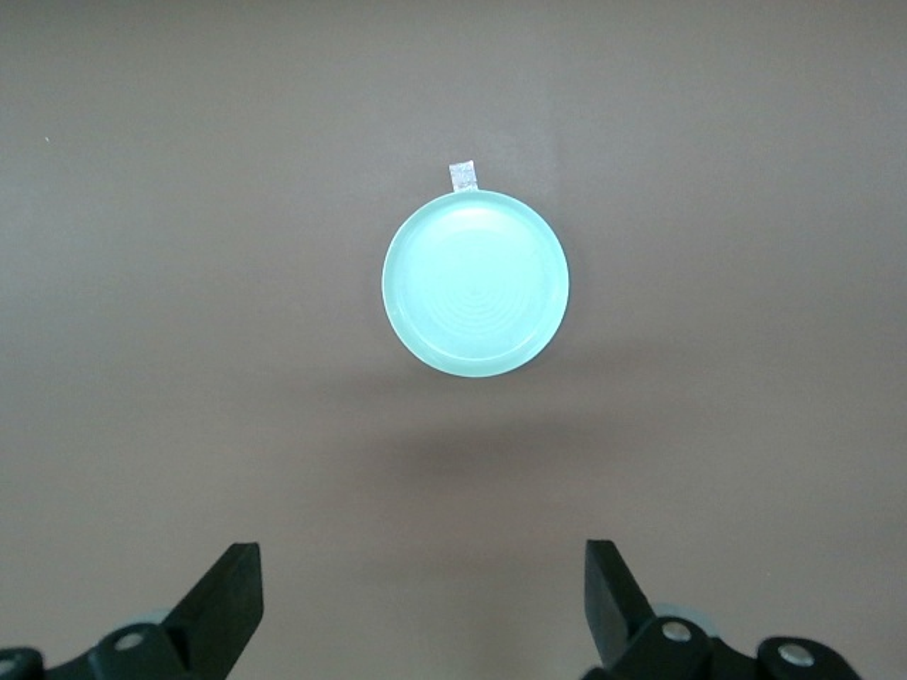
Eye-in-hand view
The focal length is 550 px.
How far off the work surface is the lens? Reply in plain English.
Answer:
It's 55.5 centimetres up.
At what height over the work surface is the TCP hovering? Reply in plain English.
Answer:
I'd estimate 40.5 centimetres.
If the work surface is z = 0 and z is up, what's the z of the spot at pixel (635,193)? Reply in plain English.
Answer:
Its height is 0.0 centimetres.
